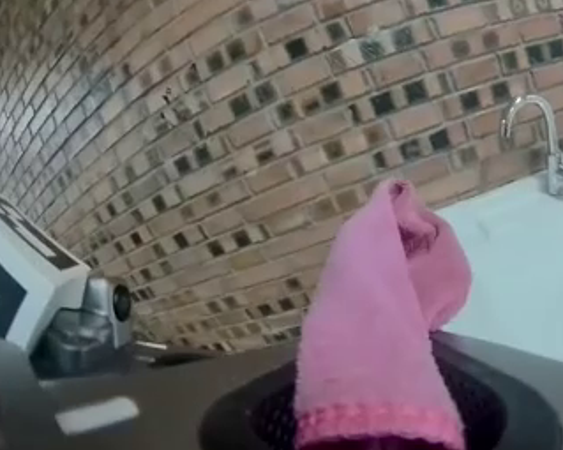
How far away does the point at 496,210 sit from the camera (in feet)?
1.544

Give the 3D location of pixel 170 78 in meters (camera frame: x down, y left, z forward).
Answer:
(-0.346, 0.296, 0.637)

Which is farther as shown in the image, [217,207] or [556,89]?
[217,207]

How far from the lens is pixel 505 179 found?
47.1 cm

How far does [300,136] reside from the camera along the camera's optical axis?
0.596 metres

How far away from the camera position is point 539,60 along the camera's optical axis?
1.097 ft

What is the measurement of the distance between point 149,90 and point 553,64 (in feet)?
3.281

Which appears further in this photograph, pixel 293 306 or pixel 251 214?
pixel 293 306

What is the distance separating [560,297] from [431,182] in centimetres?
37.2

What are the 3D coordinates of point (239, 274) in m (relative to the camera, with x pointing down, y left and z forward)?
(0.143, 0.125, 0.819)

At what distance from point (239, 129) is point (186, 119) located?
148 millimetres

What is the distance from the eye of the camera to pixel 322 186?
0.629 m

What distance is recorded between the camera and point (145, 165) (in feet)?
2.495

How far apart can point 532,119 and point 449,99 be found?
218 mm

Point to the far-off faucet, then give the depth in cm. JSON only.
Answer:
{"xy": [558, 179], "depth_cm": 36.2}

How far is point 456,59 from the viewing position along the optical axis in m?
0.412

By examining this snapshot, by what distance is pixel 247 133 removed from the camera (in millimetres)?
630

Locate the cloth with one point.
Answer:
[376, 322]
